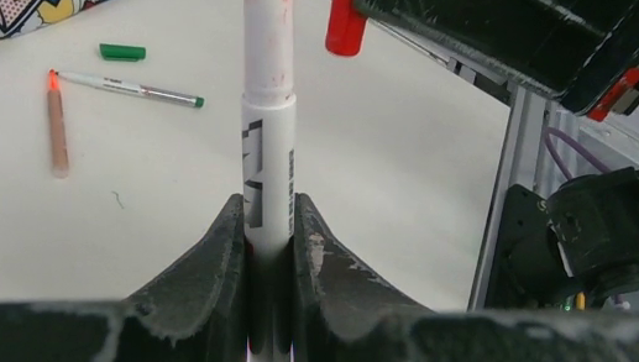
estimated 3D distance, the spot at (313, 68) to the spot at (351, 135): 3.5 inches
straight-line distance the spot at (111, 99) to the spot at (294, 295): 15.9 inches
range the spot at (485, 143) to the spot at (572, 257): 8.2 inches
